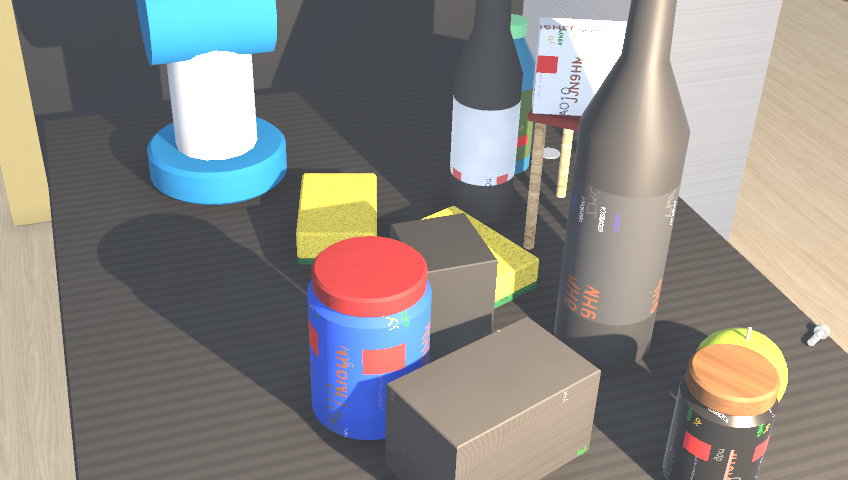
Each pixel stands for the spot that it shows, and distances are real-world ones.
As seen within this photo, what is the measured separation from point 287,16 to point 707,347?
28.68 inches

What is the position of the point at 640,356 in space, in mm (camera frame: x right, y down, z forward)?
(167, 90, 795)

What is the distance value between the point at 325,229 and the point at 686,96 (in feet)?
3.973

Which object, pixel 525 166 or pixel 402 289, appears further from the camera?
pixel 525 166

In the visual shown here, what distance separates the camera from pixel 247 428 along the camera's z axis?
2.363 ft

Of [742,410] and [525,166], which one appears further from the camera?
[525,166]

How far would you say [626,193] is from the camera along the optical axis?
2.311 ft

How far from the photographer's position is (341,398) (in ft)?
2.264

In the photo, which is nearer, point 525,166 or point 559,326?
point 559,326

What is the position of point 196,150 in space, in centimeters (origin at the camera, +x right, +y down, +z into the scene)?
(-21.3, -8.4, 96.6)

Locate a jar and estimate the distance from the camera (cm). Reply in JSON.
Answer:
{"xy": [722, 415], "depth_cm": 62.7}

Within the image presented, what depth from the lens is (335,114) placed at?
1.135 m

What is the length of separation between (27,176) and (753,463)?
1.870 meters

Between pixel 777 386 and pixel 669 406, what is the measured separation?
0.438 feet

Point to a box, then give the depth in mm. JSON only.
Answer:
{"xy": [573, 62], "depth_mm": 814}

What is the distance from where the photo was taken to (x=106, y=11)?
44.72 inches

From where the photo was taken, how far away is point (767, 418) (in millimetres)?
630

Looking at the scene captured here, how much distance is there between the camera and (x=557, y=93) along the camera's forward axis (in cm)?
82.9

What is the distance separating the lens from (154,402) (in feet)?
2.427
